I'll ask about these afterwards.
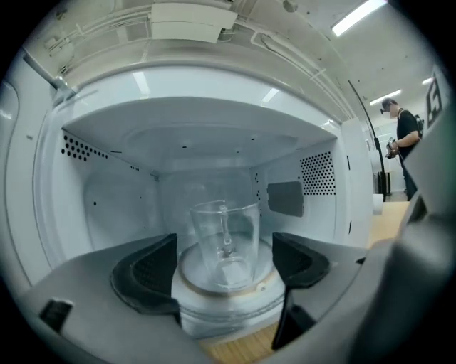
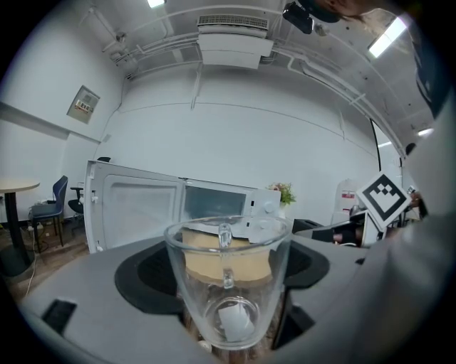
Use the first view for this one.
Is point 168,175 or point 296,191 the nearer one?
point 296,191

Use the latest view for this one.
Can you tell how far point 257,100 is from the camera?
about 137.3 centimeters

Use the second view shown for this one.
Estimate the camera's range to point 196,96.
about 139.2 centimeters

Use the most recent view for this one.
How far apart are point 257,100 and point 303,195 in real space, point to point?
about 155.1 centimeters

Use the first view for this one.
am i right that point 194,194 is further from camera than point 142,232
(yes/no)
yes

